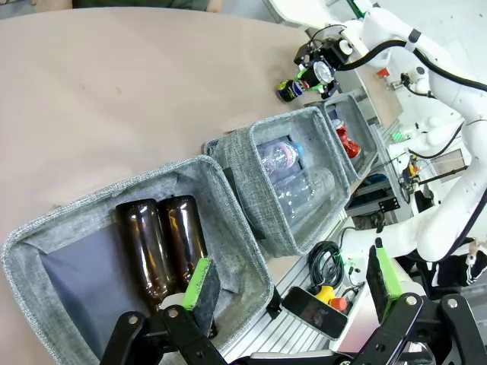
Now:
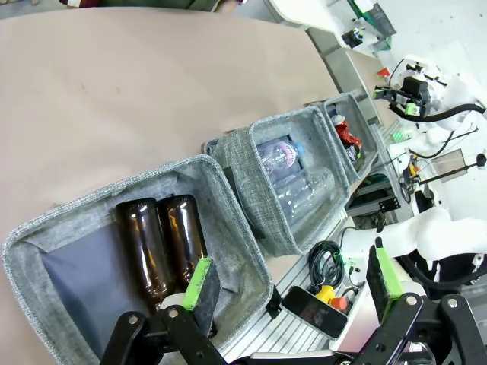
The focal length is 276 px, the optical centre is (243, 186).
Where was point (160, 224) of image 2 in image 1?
[160, 225]
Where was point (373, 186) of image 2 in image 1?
[372, 186]
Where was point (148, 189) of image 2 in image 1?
[148, 190]
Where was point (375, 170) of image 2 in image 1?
[375, 170]
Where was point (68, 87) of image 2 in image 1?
[68, 87]
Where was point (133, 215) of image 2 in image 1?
[133, 216]
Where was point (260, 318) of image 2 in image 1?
[260, 318]
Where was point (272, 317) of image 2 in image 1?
[272, 318]
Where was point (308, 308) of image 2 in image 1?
[308, 308]
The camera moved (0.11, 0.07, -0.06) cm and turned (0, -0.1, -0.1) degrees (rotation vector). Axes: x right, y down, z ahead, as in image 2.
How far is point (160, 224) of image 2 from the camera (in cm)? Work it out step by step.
In image 1: (160, 225)
Lens distortion: small
With the camera's turn undone = (160, 225) rotated by (0, 0.1, 0.1) degrees = (160, 225)
Disparity in y = 225 - 224 = 1 px, too small to triangulate
Depth by eye ≈ 31.9 cm
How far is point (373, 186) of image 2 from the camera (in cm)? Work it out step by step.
In image 1: (372, 186)
Lens distortion: too large to triangulate
Depth by eye ≈ 221.6 cm
